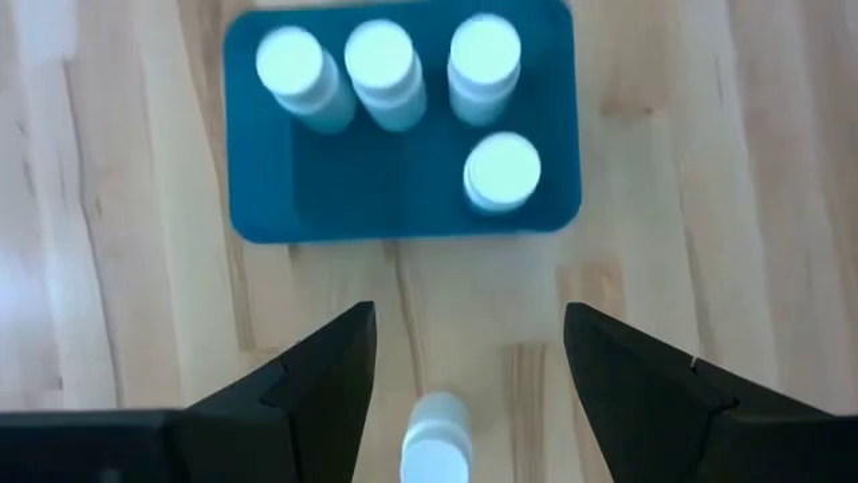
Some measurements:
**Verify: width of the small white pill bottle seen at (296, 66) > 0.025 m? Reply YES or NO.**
YES

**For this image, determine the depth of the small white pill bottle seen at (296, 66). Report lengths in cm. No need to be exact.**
22 cm

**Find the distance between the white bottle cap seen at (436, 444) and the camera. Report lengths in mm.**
220 mm

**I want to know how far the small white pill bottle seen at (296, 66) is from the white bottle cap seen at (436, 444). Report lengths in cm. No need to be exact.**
21 cm

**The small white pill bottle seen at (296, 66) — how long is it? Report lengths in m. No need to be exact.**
0.07 m

